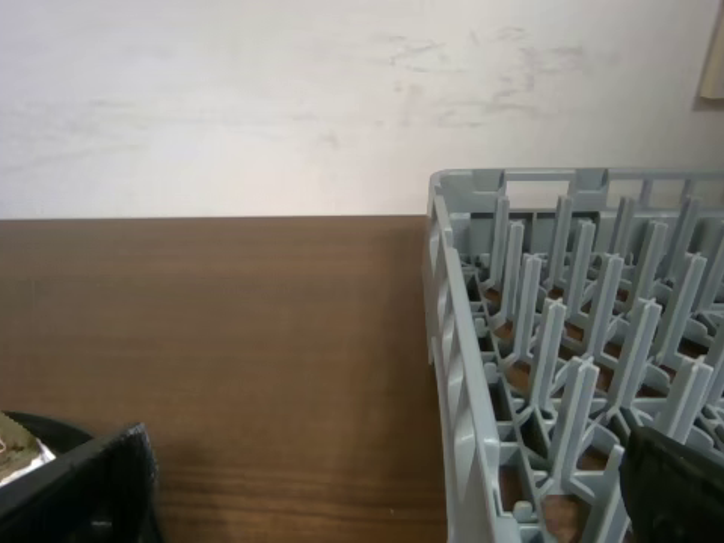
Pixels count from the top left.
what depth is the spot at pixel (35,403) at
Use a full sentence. The camera sees the spot at pixel (35,403) at a depth of 0.360 metres.
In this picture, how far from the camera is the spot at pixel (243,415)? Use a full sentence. From the viewpoint of this photo, the spot at pixel (243,415) is 0.339 metres away.
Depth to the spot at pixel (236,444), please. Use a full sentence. The camera's distance to the spot at pixel (236,444) comes out to 0.318 metres.
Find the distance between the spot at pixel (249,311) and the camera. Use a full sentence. The distance from the camera to the spot at pixel (249,311) is 0.452 metres.
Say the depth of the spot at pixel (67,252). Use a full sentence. Measured from the camera, the spot at pixel (67,252) is 0.576 metres away.
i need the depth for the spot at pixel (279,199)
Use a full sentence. The range from the camera to the spot at pixel (279,199) is 0.626 metres.
